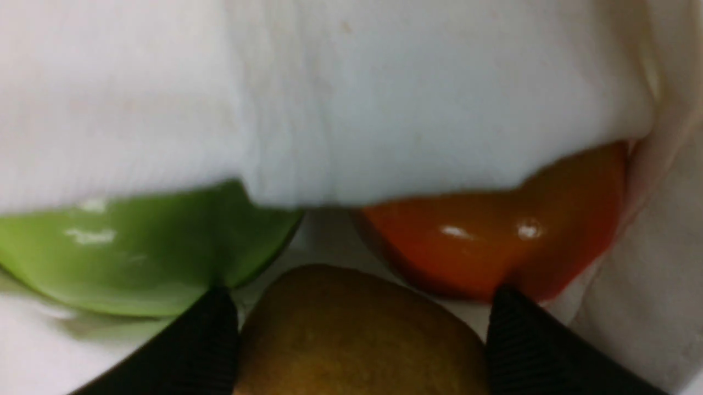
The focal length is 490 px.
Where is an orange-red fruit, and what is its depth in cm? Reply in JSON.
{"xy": [494, 235], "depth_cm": 10.7}
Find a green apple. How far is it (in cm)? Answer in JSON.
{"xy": [137, 258], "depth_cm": 10.3}
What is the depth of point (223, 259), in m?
0.11
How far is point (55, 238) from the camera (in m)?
0.10
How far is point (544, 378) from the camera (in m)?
0.09
